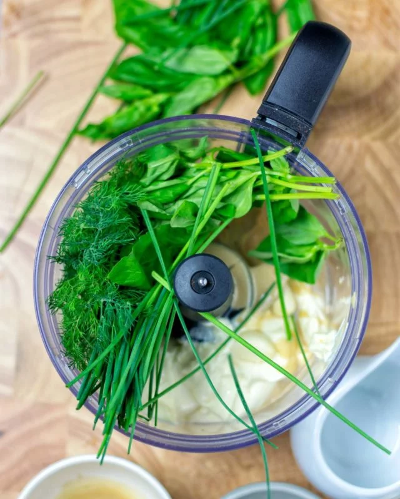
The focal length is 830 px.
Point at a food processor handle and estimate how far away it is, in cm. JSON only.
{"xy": [304, 82], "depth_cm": 42.9}
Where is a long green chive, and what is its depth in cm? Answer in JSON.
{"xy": [185, 328], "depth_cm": 42.4}
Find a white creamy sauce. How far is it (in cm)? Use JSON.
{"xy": [245, 361], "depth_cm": 49.3}
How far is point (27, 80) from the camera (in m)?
0.536
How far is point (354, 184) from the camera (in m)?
0.523
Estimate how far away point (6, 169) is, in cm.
53.6
